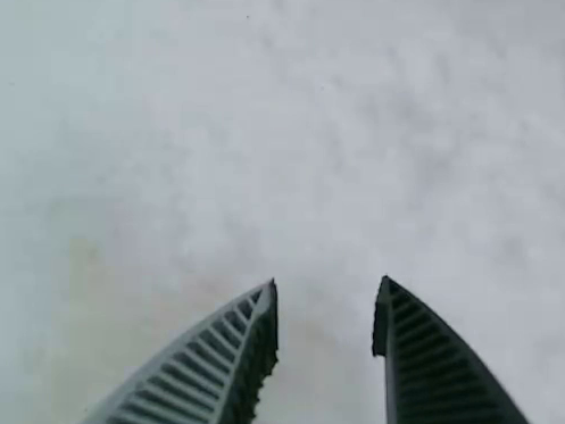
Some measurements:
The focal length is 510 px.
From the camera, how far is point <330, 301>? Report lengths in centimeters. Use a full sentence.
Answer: The photo places point <330, 301> at a depth of 15.9 centimeters.
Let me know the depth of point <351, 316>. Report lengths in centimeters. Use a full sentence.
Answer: Point <351, 316> is at a depth of 15.6 centimeters.
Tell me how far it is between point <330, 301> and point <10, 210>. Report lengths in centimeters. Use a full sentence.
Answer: The direct distance between point <330, 301> and point <10, 210> works out to 12.7 centimeters.
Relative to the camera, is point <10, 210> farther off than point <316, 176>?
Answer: yes
